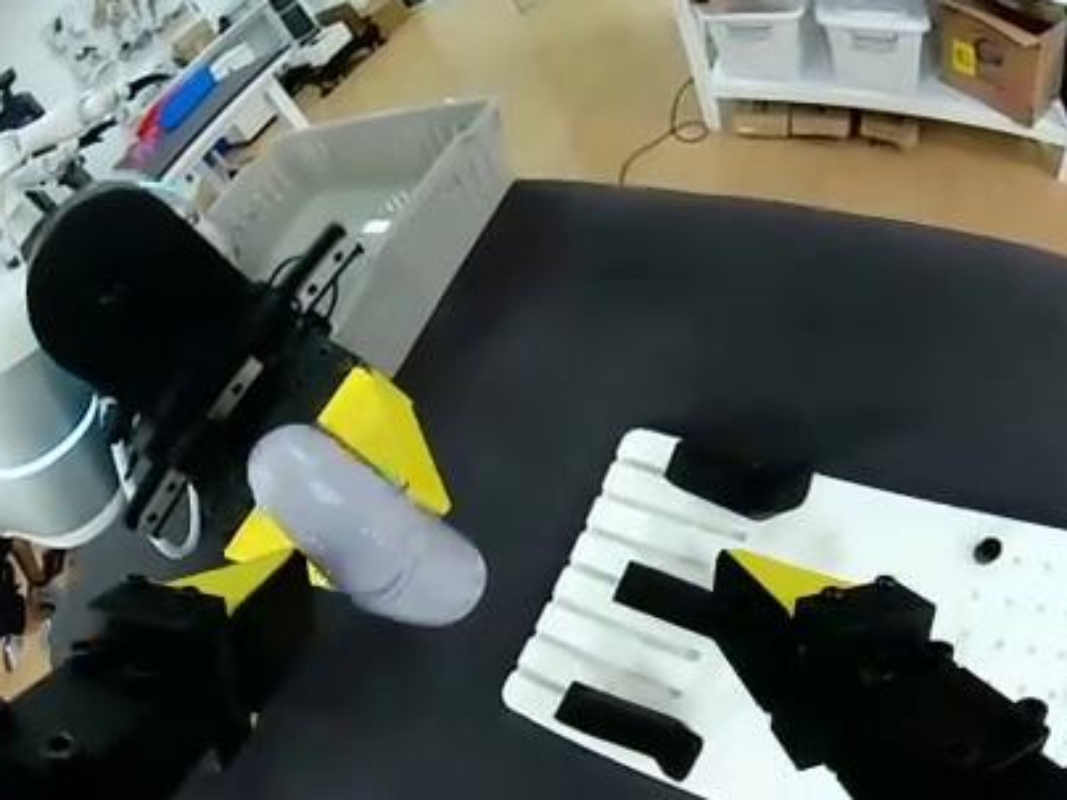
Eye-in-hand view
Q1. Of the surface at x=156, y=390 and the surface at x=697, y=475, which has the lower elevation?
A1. The surface at x=697, y=475

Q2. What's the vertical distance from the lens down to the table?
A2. Approximately 268mm

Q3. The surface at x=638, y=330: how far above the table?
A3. Approximately 0mm

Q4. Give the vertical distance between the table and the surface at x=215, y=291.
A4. Approximately 189mm

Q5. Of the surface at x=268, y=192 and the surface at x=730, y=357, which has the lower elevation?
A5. The surface at x=730, y=357

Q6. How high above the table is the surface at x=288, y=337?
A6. Approximately 167mm

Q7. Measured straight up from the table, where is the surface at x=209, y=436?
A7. Approximately 166mm

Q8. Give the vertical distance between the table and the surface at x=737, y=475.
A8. Approximately 33mm

